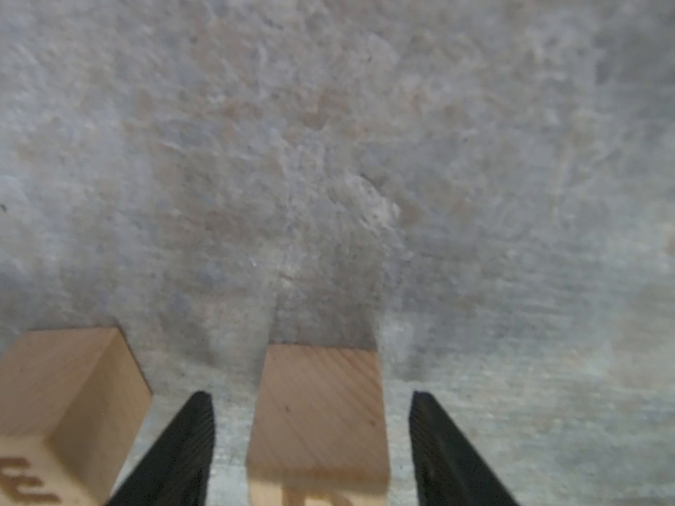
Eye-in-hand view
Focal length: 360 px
- measured fingertip distance to the wooden stand at (317, 453): 2.0cm.
